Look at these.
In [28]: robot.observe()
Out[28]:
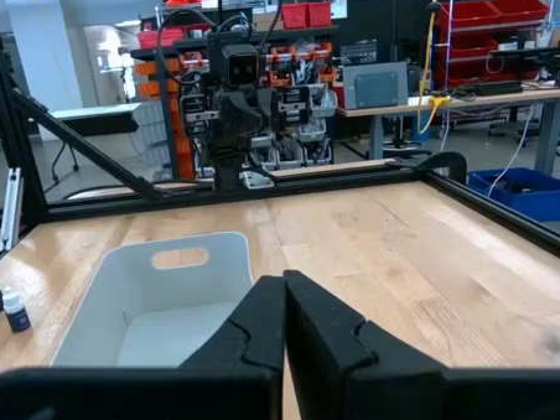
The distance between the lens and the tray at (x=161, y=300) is 0.415 m.
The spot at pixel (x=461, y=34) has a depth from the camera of 4.127 m.
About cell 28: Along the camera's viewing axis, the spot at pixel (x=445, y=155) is 0.779 m out.
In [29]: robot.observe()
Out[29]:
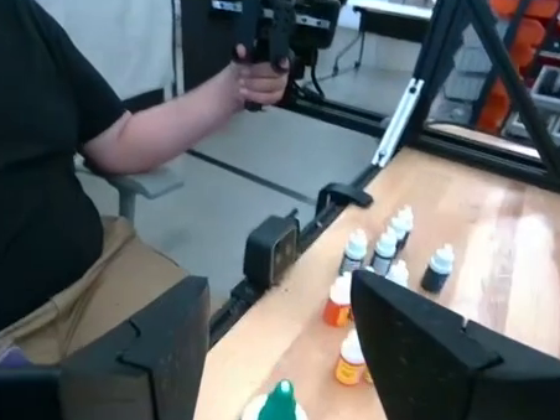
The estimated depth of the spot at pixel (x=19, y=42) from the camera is 0.495 m.
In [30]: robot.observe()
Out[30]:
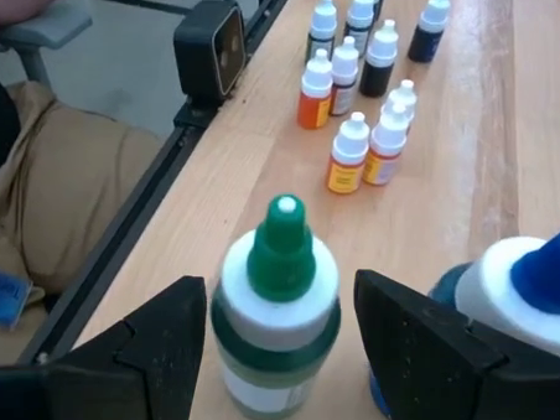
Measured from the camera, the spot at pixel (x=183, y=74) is 0.246 m away.
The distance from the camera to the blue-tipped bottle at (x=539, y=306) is 0.089 m.
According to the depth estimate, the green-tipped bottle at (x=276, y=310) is 0.086 m from the camera.
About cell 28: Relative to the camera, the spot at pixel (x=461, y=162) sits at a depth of 0.786 m.
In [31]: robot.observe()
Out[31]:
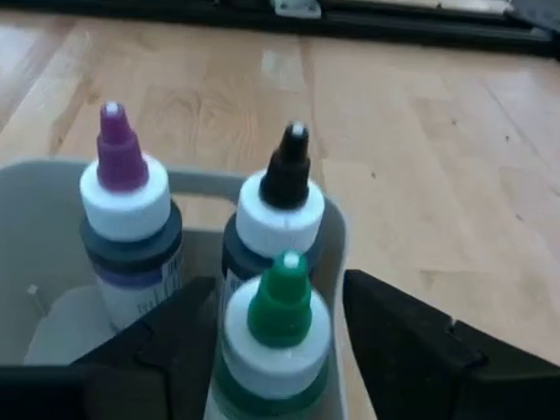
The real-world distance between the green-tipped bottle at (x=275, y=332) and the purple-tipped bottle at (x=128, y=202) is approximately 0.058 m.
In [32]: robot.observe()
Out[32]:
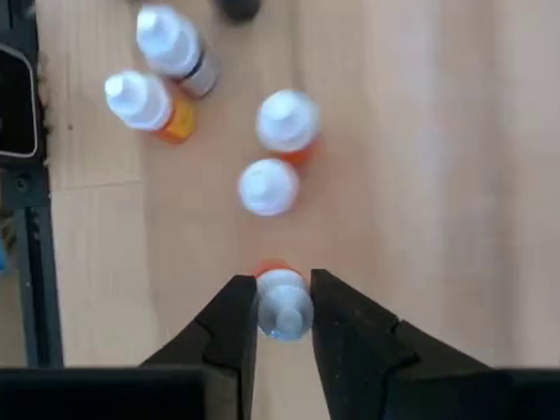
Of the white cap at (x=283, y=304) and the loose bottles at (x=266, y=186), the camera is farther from the loose bottles.
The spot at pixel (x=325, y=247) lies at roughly 0.156 m from the camera.
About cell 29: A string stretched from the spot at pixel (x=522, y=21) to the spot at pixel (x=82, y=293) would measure 2.435 m.
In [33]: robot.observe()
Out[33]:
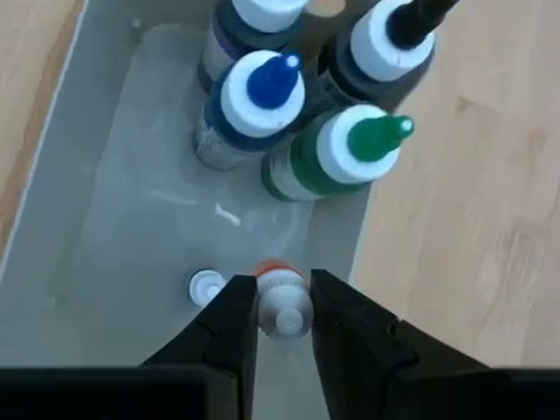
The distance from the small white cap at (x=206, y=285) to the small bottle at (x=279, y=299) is 0.090 m.
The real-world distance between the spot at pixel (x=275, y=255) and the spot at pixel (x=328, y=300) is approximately 0.149 m.
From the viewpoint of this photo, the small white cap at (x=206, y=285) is 0.178 m away.
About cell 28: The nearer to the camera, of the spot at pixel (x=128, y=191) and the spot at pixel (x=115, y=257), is the spot at pixel (x=115, y=257).
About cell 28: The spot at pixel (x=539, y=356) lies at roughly 0.339 m from the camera.
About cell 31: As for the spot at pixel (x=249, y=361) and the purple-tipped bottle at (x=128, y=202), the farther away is the purple-tipped bottle at (x=128, y=202).
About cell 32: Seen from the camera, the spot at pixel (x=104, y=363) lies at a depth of 0.167 m.
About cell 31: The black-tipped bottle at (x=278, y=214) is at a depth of 0.120 m.
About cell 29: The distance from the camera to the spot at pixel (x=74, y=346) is 0.539 m.
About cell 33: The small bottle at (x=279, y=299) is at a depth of 0.095 m.
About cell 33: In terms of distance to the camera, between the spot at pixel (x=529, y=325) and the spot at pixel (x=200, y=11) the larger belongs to the spot at pixel (x=529, y=325).
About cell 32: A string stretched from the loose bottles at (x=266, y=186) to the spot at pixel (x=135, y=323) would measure 0.092 m.
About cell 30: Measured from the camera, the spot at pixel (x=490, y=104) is 0.282 m away.
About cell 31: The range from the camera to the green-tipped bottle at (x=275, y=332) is 0.090 m.
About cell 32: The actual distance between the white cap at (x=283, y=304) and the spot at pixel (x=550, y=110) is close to 0.121 m.
